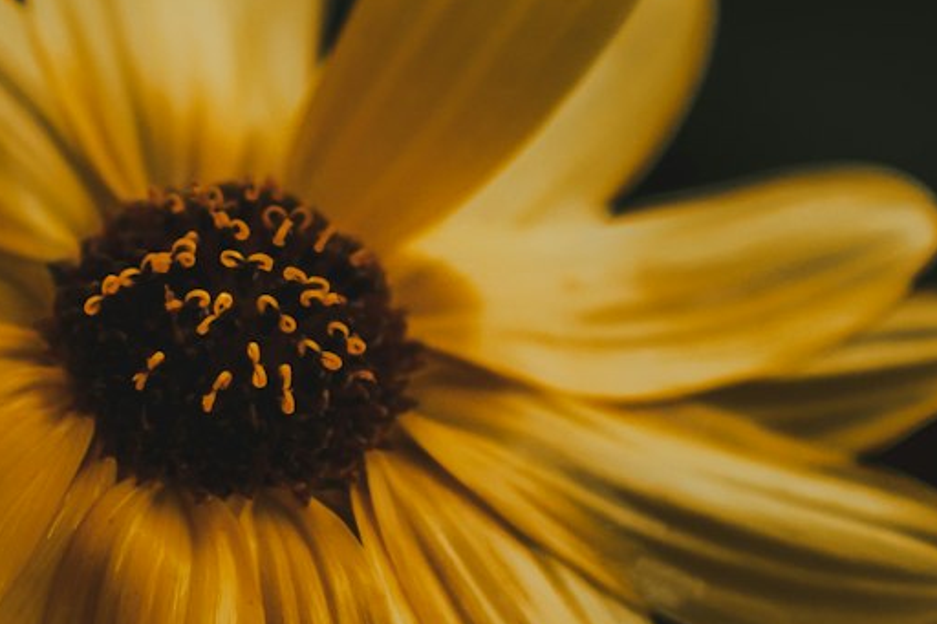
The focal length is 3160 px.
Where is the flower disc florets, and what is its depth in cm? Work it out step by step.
Position in the image: (231, 343)
Opposite edges: (53, 269), (403, 403)
Span in the image = √((403 - 53)² + (403 - 269)²) = 375 px
True span ≈ 1.7 cm
Distance = focal length × true span / span in the image = 3160 × 1.7 / 375 = 14.3 cm
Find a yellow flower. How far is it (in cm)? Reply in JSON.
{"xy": [226, 408], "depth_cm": 13.9}
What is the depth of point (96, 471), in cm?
13.7
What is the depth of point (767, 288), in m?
0.149
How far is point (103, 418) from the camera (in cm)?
13.8
